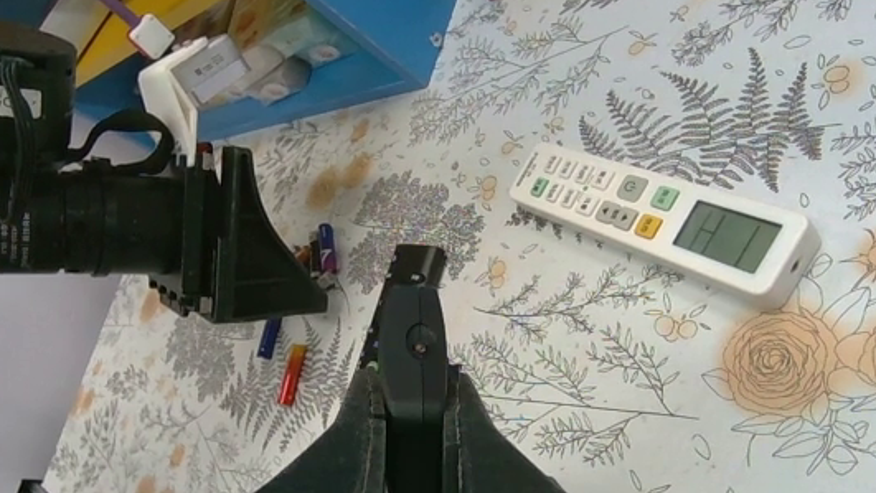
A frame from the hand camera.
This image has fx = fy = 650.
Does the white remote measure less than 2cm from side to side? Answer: nope
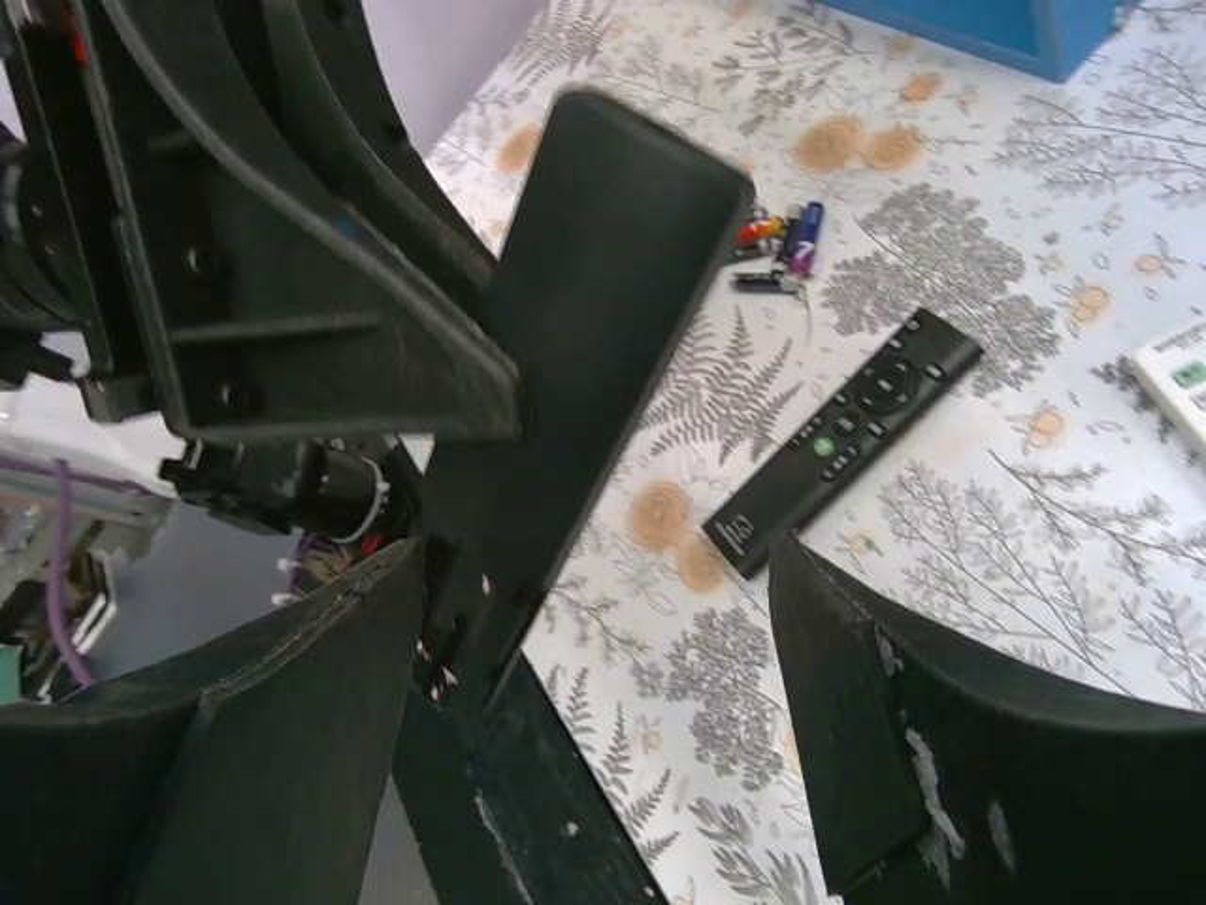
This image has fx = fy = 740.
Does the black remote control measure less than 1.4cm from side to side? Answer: nope
